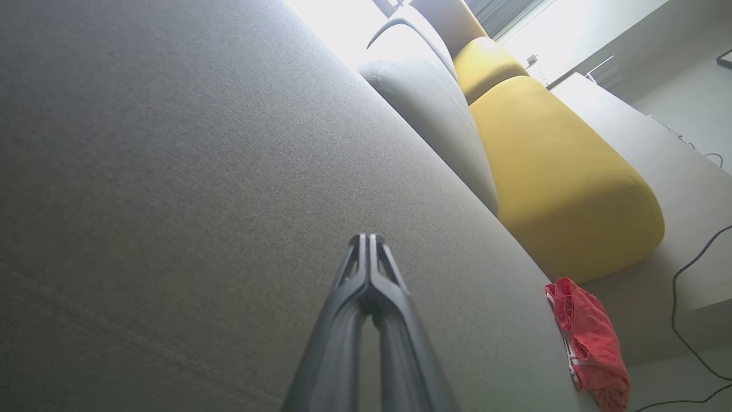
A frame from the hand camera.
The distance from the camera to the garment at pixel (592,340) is 18 inches.
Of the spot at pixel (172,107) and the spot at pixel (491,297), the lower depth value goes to the spot at pixel (172,107).
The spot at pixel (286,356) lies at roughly 7 inches from the camera.
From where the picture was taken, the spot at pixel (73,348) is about 5 inches away.
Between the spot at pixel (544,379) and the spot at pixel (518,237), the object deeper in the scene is the spot at pixel (518,237).
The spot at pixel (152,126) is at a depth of 6 inches.
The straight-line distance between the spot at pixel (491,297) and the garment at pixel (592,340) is 11 inches.
